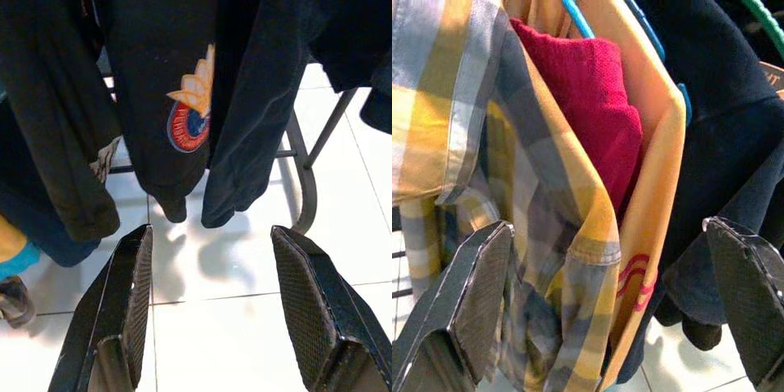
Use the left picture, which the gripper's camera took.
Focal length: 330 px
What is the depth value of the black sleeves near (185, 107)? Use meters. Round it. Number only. 0.21
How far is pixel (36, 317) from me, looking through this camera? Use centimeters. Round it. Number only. 65
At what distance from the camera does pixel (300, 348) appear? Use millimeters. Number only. 87
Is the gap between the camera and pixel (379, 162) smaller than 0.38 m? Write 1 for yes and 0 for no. 0
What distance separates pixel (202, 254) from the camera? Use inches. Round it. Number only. 28
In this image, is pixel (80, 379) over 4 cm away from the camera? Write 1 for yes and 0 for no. 1
